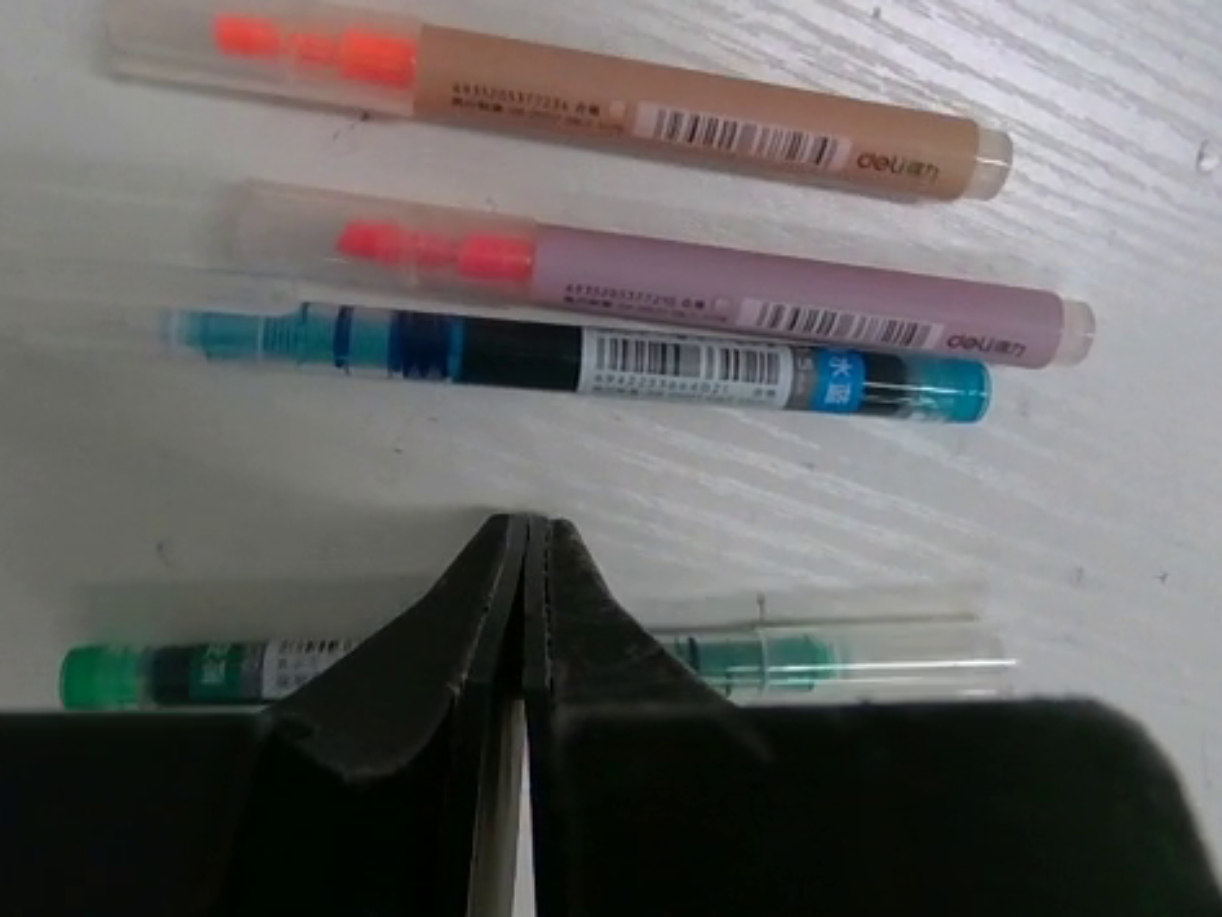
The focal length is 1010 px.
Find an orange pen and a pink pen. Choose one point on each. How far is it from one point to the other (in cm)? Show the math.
Orange pen: pixel (179, 29), depth ≈ 13.1 cm
Pink pen: pixel (306, 231), depth ≈ 13.4 cm
Offset across the image ≈ 3.0 cm
Depth offset = 13.4 - 13.1 = 0.3 cm
Straight-line distance = sqrt(offset across the image^2 + depth offset^2) = sqrt(3.0^2 + 0.3^2) = 3.0 cm
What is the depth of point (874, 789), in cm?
3.2
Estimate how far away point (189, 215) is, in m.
0.14
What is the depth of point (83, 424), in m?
0.14
